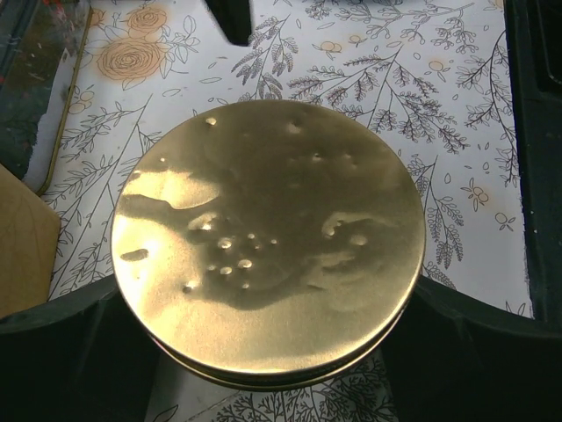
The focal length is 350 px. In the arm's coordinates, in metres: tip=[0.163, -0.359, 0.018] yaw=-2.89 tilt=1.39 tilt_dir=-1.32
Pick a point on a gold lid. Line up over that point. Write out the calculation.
Gold lid: pixel (268, 235)
Where the gripper would land: (270, 255)
Error right in the image ≈ -0.001 m
Error up in the image ≈ -0.020 m (measured in the arm's xy plane; from this camera angle, the point appears above the landing spot)
Image right, in the arm's axes = (cos(yaw), sin(yaw)) = (cos(-2.89), sin(-2.89)) = (-0.969, -0.249)
Image up, in the arm's axes = (-sin(yaw), cos(yaw)) = (0.249, -0.969)
Move = error right · image right + error up · image up = -0.001 · (-0.969, -0.249) + (-0.020) · (0.249, -0.969) = (-0.004, 0.020) m
New position = tip + move = (0.163, -0.359) + (-0.004, 0.020) = (0.159, -0.339) m
Length of the move = √((-0.004)² + 0.020²) = 0.02040 m
Lined up before the move (within 0.02 m)? 0.02040 ≥ 0.02, so no
